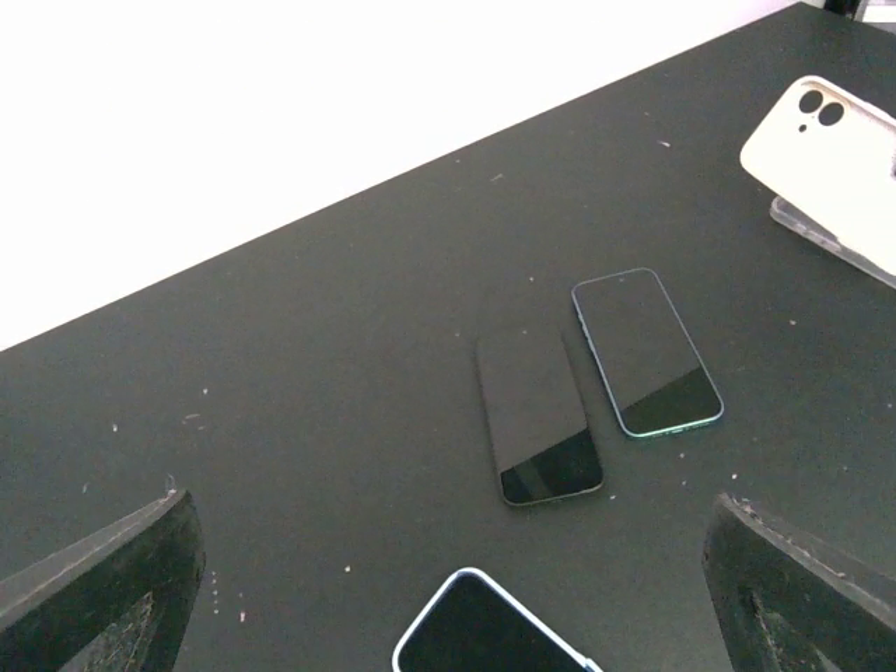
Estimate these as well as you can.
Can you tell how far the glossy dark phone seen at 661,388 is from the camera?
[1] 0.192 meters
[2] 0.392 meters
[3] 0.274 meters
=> 2
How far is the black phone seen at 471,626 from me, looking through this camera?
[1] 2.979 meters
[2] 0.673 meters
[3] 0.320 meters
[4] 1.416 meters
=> 3
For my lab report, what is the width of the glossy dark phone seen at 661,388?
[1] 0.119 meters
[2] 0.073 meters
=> 2
